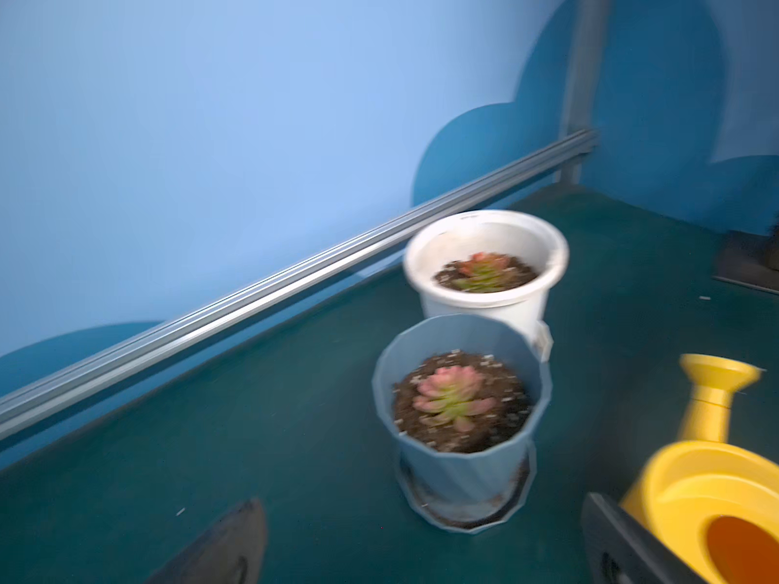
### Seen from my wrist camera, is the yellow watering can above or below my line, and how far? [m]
Measured in the wrist cam image, the yellow watering can's vertical distance from the end effector's aim line is 0.100m down.

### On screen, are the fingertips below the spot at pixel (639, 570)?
No.

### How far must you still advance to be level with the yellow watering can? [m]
The gripper's remaining advance to be level with the yellow watering can is 0.062m.

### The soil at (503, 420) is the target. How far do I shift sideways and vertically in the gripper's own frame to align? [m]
To center the soil at (503, 420) on the tool axis, the gripper moves 0.065m right and 0.105m down.

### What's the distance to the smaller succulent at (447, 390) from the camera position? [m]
Seen from the camera, the smaller succulent at (447, 390) lies at a depth of 0.275m.

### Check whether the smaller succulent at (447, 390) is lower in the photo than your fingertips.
No.

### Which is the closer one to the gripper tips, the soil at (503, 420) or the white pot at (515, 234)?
Comparing the soil at (503, 420) with the white pot at (515, 234), the fingertips are nearer to the soil.

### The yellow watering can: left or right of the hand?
Aligning the TCP with the yellow watering can requires a shift to the right.

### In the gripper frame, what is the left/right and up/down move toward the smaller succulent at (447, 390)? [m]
The in-plane displacement from the gripper axis to the smaller succulent at (447, 390) amounts to 0.020m right and 0.089m down.

